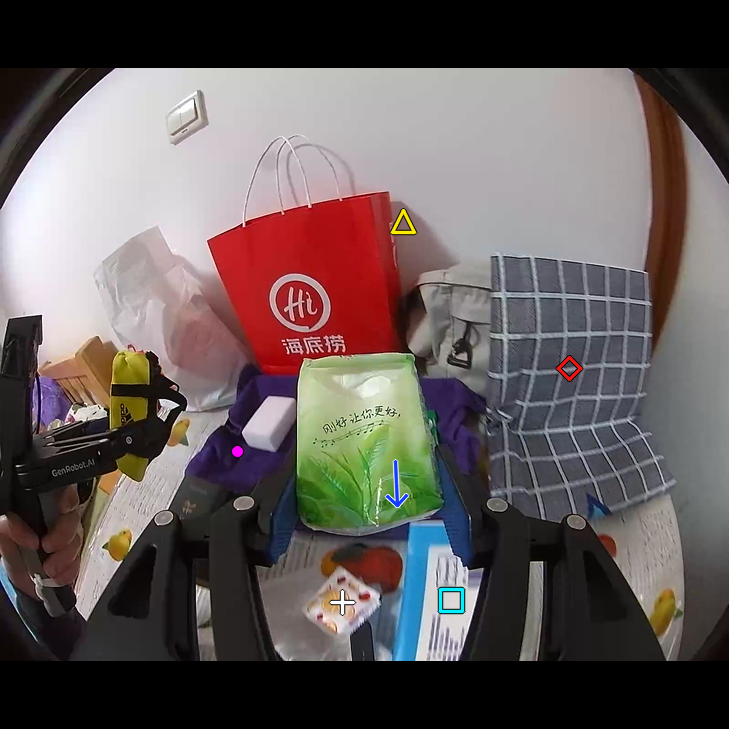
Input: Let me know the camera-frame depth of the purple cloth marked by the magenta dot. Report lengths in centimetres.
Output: about 35.7 cm
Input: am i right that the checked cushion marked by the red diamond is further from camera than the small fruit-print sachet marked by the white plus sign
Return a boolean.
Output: true
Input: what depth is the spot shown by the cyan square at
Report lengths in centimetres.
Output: about 15.8 cm
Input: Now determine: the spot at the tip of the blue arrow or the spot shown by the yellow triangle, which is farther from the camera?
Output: the spot shown by the yellow triangle
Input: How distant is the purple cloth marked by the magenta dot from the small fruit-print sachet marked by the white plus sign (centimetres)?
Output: about 25.0 cm
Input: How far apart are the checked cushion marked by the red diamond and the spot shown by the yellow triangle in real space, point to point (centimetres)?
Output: about 30.0 cm
